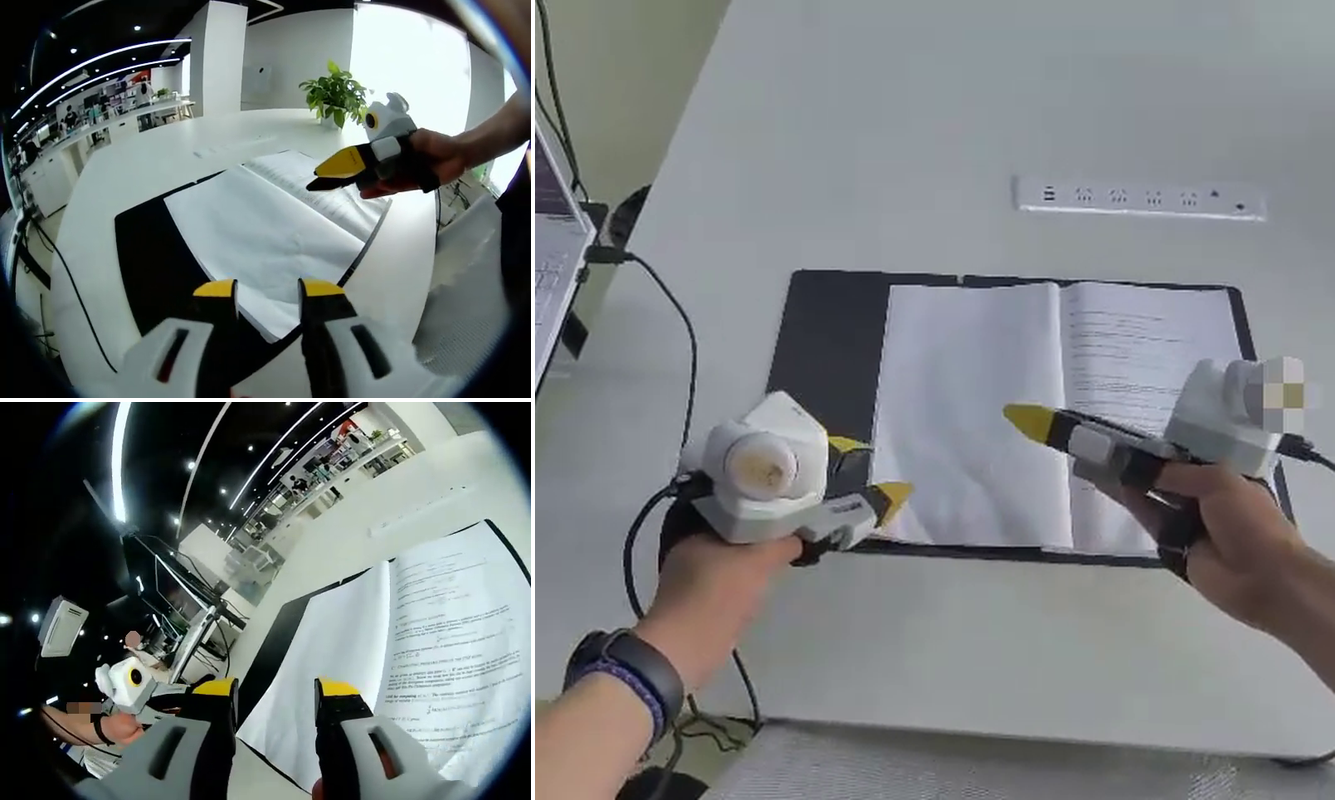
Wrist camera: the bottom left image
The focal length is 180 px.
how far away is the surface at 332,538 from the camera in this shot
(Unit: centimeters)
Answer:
49.6 cm
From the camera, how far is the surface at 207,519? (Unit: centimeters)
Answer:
447.9 cm
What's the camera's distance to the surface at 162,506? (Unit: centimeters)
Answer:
262.0 cm
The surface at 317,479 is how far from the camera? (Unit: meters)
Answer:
4.102 m
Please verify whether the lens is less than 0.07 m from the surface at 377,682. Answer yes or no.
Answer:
no
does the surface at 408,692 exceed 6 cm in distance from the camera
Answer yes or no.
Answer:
yes
